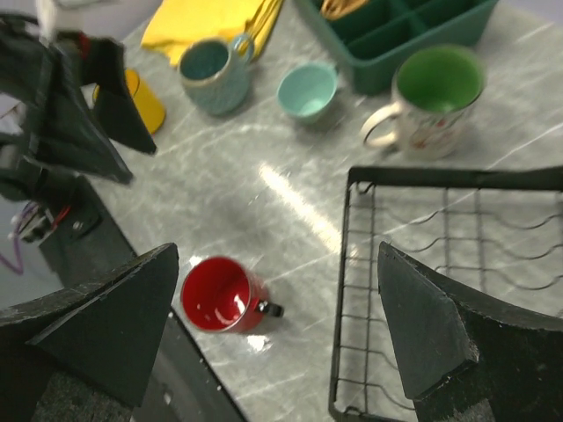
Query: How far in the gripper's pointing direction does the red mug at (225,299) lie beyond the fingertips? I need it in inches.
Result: 4.8 in.
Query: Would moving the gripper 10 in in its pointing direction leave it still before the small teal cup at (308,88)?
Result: Yes.
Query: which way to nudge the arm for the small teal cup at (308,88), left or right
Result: Right.
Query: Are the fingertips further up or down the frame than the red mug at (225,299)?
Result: Up.
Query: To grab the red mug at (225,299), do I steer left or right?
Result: Left.
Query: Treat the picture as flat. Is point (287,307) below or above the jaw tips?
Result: Below.
